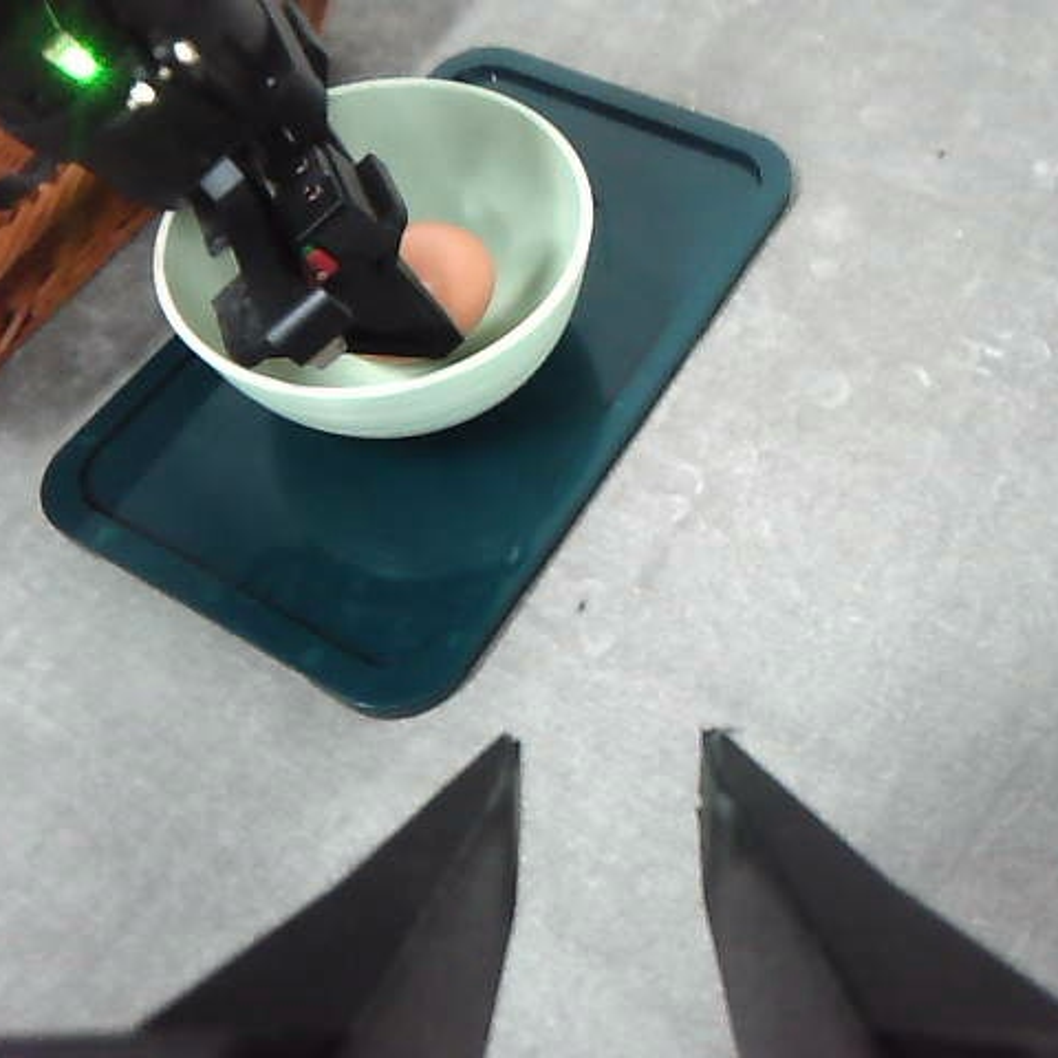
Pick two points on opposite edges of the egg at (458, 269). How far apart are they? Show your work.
True size ≈ 3.3 cm
Edges: (421, 224), (486, 304)
Size in the image = sqrt((486 - 421)^2 + (304 - 224)^2) = 103 px
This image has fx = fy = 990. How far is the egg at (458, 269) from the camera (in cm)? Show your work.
Depth = focal length * true size / size in the image = 990 * 3.3 / 103 = 31.7 cm
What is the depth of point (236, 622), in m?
0.302
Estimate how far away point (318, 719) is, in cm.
29.5
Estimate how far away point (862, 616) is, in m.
0.306
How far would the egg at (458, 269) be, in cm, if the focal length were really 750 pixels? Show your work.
Depth = focal length * true size / size in the image = 750 * 3.3 / 103 = 24.0 cm
